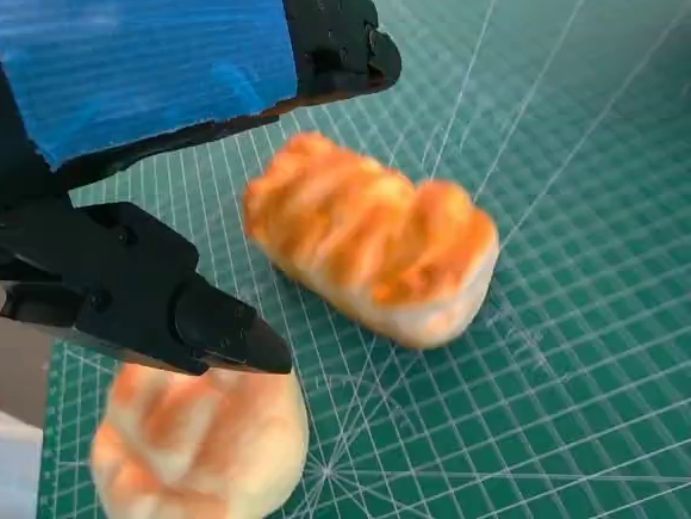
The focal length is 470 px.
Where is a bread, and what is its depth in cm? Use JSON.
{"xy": [210, 446], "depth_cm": 14.4}
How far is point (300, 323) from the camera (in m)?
0.205
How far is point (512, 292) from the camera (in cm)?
18.2
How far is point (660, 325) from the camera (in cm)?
15.9
